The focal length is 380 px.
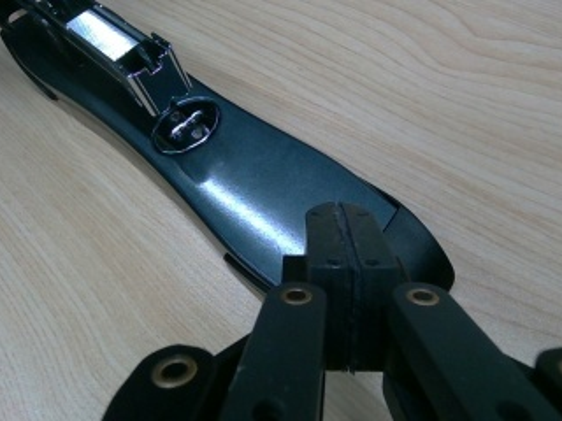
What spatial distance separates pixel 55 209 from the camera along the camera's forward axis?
16.1 centimetres

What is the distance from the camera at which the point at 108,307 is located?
0.136 m

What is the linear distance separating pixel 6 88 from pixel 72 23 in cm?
8.5

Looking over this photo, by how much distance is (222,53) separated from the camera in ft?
0.627

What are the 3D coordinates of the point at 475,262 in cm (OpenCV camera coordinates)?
(6.3, 1.7, 12.0)

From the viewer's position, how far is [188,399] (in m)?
0.051

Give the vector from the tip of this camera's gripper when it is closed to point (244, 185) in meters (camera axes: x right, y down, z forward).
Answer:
(-0.028, -0.015, 0.023)

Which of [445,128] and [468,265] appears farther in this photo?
[445,128]

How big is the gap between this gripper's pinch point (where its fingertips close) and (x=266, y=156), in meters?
0.043

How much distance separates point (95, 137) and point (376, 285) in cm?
15.4

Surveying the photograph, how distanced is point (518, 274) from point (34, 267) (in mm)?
171

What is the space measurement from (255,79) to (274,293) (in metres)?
0.133

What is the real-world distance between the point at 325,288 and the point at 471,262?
0.072 m

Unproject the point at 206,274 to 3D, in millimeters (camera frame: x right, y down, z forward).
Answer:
(-26, 22, 135)

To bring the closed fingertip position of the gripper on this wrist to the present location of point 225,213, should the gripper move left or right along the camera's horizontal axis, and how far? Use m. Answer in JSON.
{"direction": "left", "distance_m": 0.035}

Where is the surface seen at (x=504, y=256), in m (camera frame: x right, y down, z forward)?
(0.073, 0.015, 0.119)

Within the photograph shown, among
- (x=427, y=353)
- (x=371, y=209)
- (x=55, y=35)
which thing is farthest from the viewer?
(x=55, y=35)

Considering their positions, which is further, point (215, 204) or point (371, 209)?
point (215, 204)

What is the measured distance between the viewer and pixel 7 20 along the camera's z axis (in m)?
0.182

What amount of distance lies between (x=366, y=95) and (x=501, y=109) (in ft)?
0.178

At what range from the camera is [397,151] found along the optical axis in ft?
0.478

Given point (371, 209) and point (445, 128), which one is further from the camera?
point (445, 128)

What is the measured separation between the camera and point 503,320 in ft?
0.362

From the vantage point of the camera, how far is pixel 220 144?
14.5cm

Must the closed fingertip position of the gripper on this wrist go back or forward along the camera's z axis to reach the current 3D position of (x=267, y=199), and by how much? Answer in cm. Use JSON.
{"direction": "forward", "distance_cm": 1.9}

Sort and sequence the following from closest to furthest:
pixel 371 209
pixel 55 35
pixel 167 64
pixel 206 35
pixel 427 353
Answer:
pixel 427 353 < pixel 371 209 < pixel 167 64 < pixel 55 35 < pixel 206 35

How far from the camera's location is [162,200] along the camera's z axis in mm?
154
